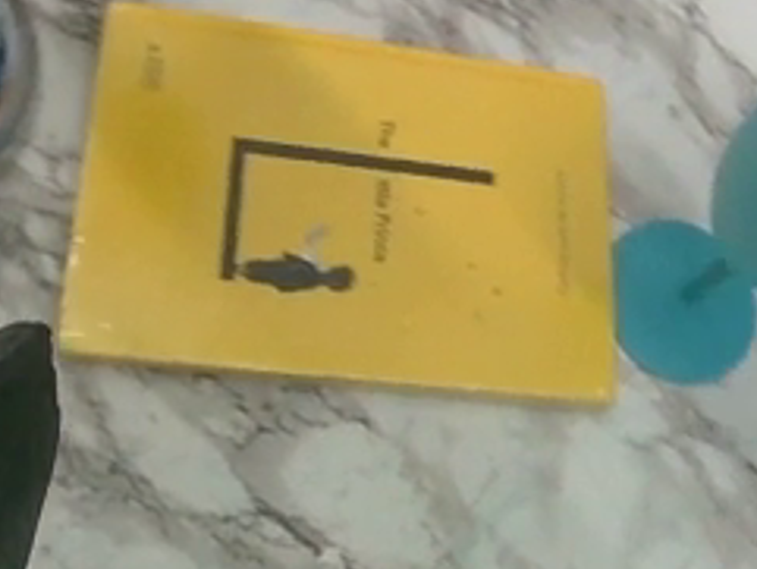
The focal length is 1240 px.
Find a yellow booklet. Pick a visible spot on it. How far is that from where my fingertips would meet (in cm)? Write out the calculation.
Where the fingertips would meet: pixel (423, 343), depth ≈ 14.9 cm
Yellow booklet: pixel (309, 202), depth ≈ 49.0 cm
Ahead = object depth - fingertip depth = 49.0 - 14.9 = 34.1 cm
Right of the fingertips ≈ -6.1 cm
Down from the fingertips ≈ -1.4 cm
Straight-line distance = sqrt(ahead^2 + right^2 + down^2) = sqrt(34.1^2 + (-6.1)^2 + (-1.4)^2) = 34.7 cm
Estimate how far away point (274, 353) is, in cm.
46.4
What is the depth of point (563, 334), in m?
0.502
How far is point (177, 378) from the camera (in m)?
0.462
